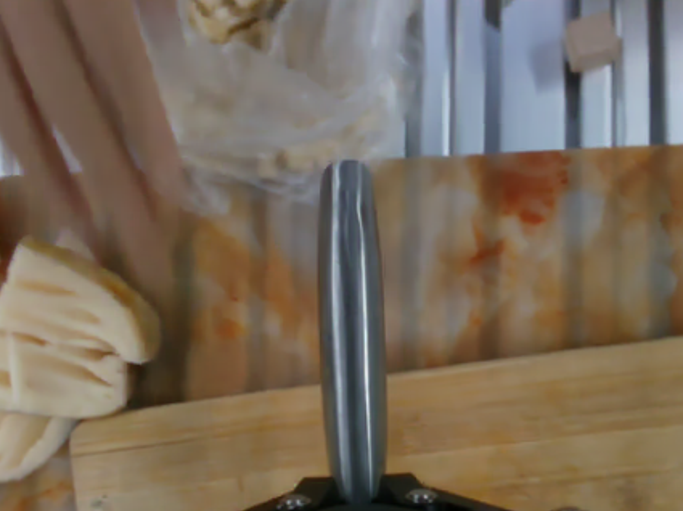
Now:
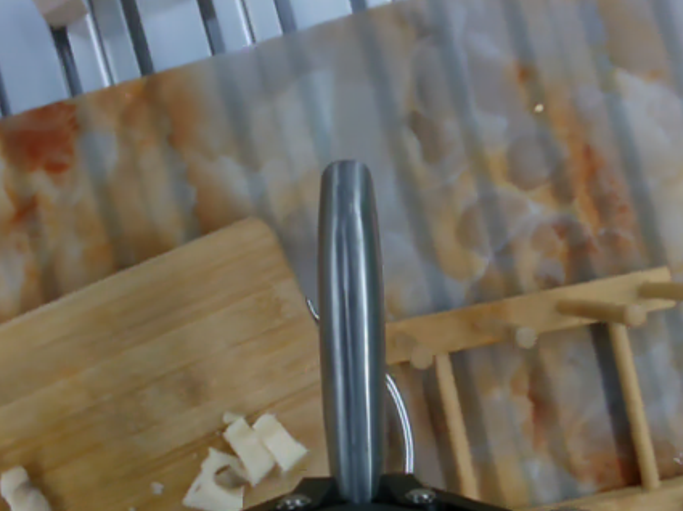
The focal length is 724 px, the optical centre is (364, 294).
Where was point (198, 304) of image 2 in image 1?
[663, 409]
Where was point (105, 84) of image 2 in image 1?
[606, 143]
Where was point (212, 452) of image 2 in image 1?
out of view
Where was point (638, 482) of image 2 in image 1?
out of view
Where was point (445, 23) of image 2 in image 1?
out of view
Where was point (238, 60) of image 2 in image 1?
out of view
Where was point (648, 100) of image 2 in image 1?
out of view
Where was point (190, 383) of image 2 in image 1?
[631, 493]
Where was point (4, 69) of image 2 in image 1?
[503, 103]
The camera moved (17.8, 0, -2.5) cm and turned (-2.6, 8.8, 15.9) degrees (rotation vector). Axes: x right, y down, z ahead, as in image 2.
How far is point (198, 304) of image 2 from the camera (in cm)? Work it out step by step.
Match in image 1: (663, 409)
Lens distortion: small
Without the rotation = (663, 409) rotated by (2.6, -8.8, -15.9) degrees = (554, 304)
Shift in x = 554 − 198 = 356 px
Pixels from centre = 554 − 364 = 190 px
Depth = (focal length × move right − pixels from centre × move ahead) / shift = (724 × 17.8 − 190 × (-2.5)) / 356 = (12887.2 − (-475)) / 356 = 13362.2 / 356 = 37.5 cm
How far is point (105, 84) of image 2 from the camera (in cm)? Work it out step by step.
Match in image 1: (606, 143)
Lens distortion: small
Without the rotation = (606, 143) rotated by (2.6, -8.8, -15.9) degrees = (438, 70)
Shift in x = 438 − 105 = 333 px
Pixels from centre = 438 − 364 = 74 px
Depth = (focal length × move right − pixels from centre × move ahead) / shift = (724 × 17.8 − 74 × (-2.5)) / 333 = (12887.2 − (-185)) / 333 = 13072.2 / 333 = 39.3 cm
